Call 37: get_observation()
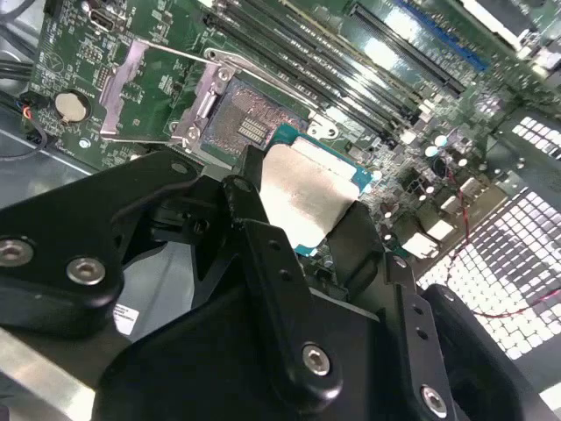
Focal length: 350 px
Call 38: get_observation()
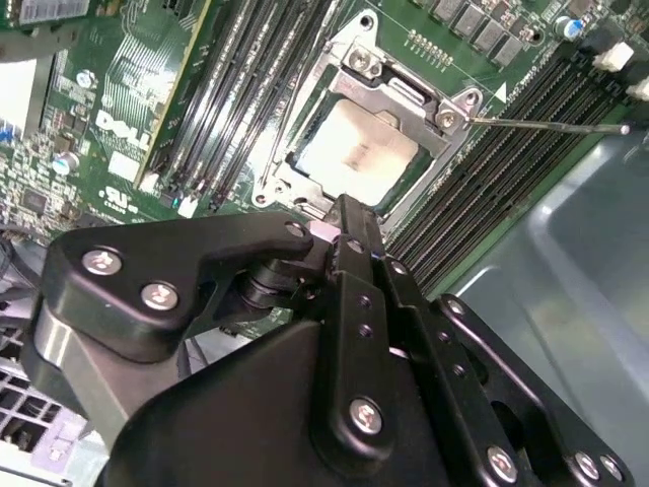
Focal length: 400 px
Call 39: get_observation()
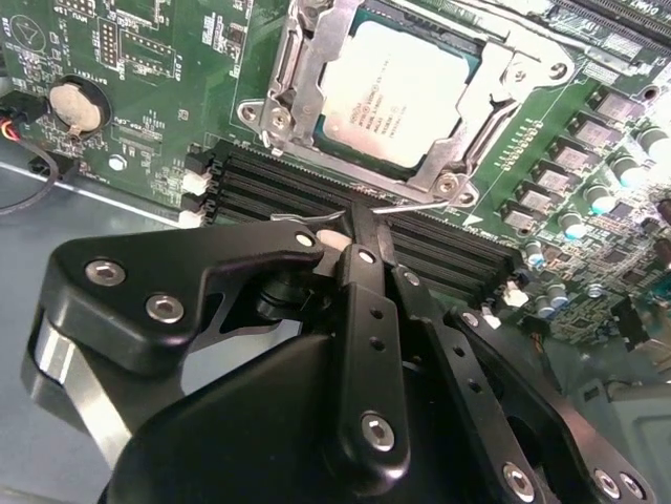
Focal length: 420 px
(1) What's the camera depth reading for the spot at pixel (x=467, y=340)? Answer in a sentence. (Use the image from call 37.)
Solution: I'd estimate 9.7 centimeters.
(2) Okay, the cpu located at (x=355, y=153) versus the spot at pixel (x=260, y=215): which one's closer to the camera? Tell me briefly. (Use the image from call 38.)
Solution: Looks like the spot at pixel (x=260, y=215).
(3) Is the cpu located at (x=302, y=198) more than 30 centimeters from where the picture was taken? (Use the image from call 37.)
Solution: No
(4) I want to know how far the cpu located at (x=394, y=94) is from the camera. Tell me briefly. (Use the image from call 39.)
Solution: Close to 14.2 centimeters.
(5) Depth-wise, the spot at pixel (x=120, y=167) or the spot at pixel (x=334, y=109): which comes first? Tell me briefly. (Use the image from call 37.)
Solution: Looks like the spot at pixel (x=120, y=167).
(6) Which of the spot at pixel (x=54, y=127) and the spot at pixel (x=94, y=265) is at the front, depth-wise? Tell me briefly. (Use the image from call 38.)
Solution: The spot at pixel (x=94, y=265), it seems.
